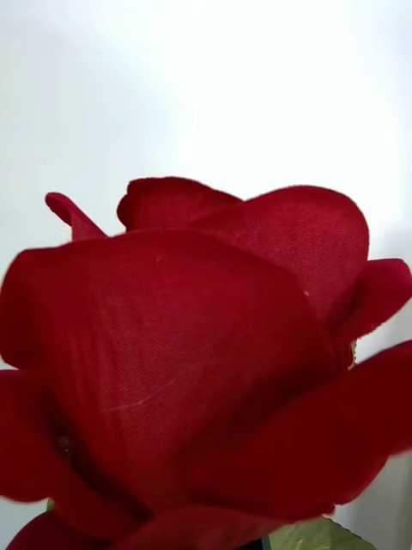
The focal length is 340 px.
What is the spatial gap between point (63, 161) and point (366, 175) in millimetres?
140

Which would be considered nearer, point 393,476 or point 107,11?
point 107,11

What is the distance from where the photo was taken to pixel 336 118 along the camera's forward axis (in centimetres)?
15.6

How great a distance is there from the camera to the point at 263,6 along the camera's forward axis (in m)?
0.150

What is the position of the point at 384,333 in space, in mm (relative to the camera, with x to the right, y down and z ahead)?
(90, 28, 165)

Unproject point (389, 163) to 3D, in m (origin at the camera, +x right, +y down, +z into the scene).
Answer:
(0.089, -0.054, 0.159)

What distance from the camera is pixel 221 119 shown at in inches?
6.01

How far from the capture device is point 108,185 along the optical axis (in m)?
0.151

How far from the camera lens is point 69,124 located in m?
0.148

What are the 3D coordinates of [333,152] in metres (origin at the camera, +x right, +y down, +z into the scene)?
(0.062, -0.058, 0.157)

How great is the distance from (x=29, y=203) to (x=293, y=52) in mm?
137

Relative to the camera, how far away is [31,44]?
0.145m

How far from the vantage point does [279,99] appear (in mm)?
154

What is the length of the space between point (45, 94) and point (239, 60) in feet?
0.286

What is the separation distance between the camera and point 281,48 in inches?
5.99

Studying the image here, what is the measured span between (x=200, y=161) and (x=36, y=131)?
7.4cm

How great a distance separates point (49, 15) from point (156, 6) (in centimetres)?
4.7

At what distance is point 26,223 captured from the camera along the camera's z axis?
15.0cm
